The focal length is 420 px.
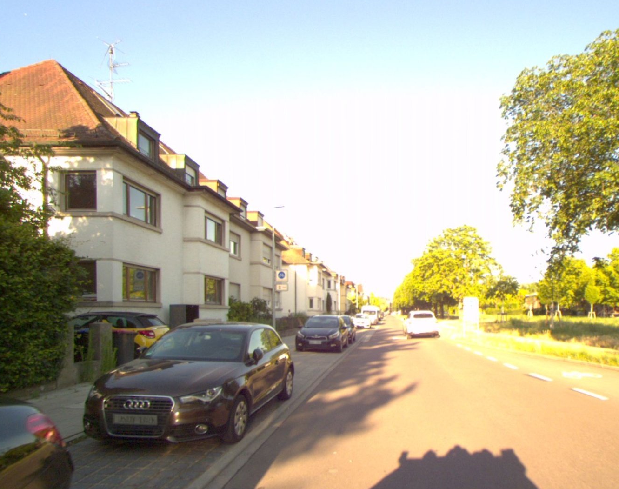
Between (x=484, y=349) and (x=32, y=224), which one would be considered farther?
(x=484, y=349)

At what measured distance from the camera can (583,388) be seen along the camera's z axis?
7535 mm

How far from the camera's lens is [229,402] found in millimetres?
4982

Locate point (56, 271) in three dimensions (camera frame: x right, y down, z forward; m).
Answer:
(-4.36, 0.57, 8.60)

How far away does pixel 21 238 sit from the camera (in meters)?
8.18

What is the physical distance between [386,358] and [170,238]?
10.6 m

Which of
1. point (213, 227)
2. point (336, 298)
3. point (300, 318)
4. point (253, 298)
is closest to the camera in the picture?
point (213, 227)

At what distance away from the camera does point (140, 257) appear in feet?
56.8

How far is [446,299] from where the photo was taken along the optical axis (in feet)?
194

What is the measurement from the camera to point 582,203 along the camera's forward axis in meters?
12.2

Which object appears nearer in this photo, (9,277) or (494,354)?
(9,277)

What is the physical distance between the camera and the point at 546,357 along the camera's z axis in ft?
39.0

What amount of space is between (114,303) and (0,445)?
14004mm

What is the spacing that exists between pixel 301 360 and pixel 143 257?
24.5 ft

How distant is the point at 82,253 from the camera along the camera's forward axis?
51.6 ft

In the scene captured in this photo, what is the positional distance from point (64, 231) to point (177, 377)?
1247 cm

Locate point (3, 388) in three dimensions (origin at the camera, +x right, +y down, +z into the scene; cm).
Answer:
(-463, 230, 737)

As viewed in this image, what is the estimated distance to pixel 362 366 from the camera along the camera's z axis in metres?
12.6

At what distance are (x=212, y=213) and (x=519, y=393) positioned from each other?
17.3 meters

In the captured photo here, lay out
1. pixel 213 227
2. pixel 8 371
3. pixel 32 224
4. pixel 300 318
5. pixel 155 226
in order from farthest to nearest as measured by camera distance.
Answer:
pixel 300 318, pixel 213 227, pixel 155 226, pixel 32 224, pixel 8 371

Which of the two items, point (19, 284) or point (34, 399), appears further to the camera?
point (34, 399)

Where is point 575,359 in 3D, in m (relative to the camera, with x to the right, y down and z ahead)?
(7.59, 3.17, 10.53)

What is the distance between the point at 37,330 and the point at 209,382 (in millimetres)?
4321
